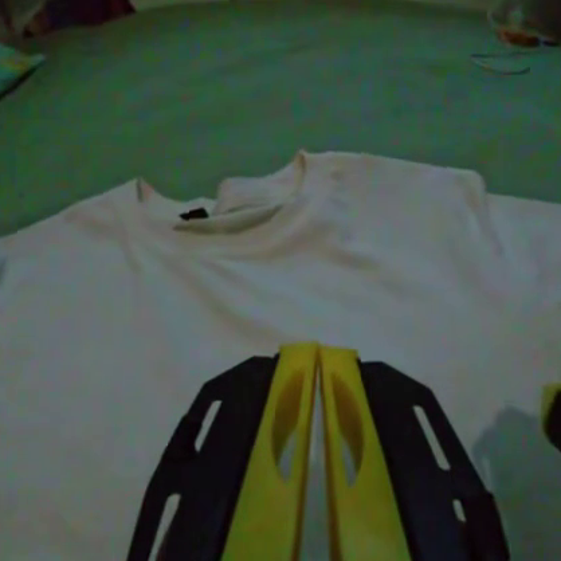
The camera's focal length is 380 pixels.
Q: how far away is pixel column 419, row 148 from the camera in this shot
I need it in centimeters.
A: 63.6 centimeters
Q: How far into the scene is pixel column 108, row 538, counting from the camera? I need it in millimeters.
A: 292 millimeters
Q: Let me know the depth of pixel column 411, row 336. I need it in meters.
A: 0.397 meters
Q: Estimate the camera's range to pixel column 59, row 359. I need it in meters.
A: 0.417 meters
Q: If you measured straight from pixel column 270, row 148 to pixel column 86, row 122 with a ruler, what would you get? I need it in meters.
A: 0.503 meters
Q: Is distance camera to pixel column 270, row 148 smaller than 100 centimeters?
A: yes
